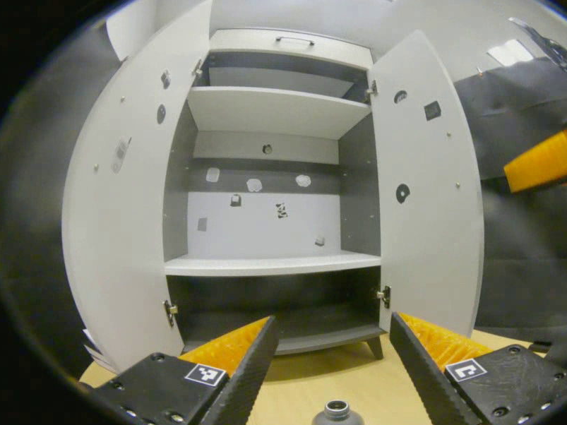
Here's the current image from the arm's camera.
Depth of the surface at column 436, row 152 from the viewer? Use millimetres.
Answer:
290 millimetres
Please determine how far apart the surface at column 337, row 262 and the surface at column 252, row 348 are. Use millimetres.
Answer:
364 millimetres
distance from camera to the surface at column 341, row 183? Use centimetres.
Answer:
71.1 centimetres
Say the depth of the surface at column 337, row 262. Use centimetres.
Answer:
44.2 centimetres
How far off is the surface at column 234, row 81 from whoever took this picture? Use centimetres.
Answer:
60.0 centimetres
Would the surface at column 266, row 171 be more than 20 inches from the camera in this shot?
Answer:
Yes
